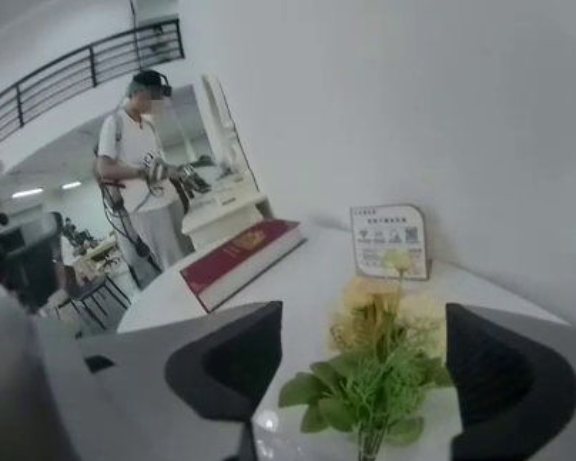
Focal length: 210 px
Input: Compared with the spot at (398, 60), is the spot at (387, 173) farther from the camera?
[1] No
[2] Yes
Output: [2]
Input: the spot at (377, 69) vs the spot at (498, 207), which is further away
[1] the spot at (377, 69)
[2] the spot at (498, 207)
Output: [1]
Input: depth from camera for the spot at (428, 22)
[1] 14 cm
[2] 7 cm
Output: [1]
